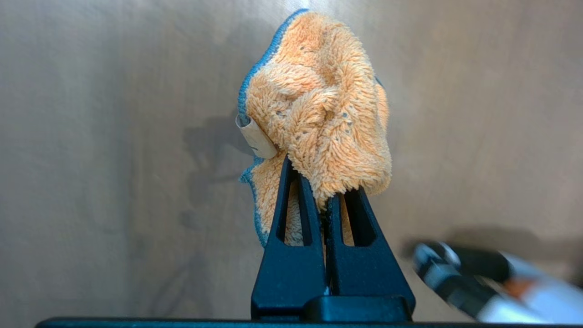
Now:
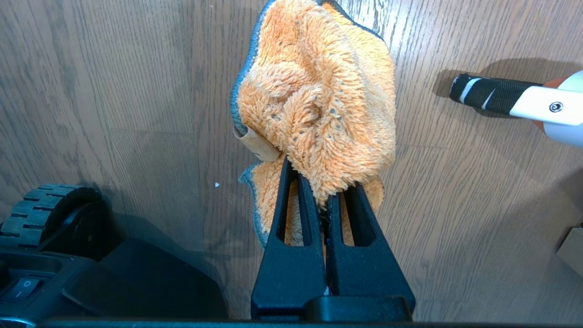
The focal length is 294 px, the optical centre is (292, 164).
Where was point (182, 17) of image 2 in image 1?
[126, 190]
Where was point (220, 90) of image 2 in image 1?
[169, 260]
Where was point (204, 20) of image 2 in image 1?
[152, 194]
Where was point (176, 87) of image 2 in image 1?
[116, 258]
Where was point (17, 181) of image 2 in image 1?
out of view
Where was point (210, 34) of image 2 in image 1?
[159, 207]
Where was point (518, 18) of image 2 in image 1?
[478, 194]
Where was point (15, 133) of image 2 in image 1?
out of view
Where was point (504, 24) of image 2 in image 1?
[466, 199]
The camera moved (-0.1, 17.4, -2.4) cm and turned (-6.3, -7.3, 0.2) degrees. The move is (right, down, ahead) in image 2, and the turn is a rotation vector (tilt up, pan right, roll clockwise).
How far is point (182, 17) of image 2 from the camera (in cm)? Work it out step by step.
Same point in image 1: (126, 190)
Lens distortion: small
Without the rotation = (126, 190) rotated by (6.3, 7.3, -0.2) degrees = (173, 157)
Shift in y = 157 − 17 = 140 px
Pixels from centre = 157 − 164 = -7 px
Depth = (focal length × move down − pixels from centre × move ahead) ÷ shift = (294 × 17.4 − (-7) × (-2.4)) ÷ 140 = (5115.6 − 16.8) ÷ 140 = 5098.8 ÷ 140 = 36.4 cm
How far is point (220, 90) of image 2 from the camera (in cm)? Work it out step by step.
Same point in image 1: (169, 260)
Lens distortion: small
Without the rotation = (169, 260) rotated by (6.3, 7.3, -0.2) degrees = (214, 222)
Shift in y = 222 − 90 = 132 px
Pixels from centre = 222 − 164 = 58 px
Depth = (focal length × move down − pixels from centre × move ahead) ÷ shift = (294 × 17.4 − 58 × (-2.4)) ÷ 132 = (5115.6 − (-139.2)) ÷ 132 = 5254.8 ÷ 132 = 39.8 cm
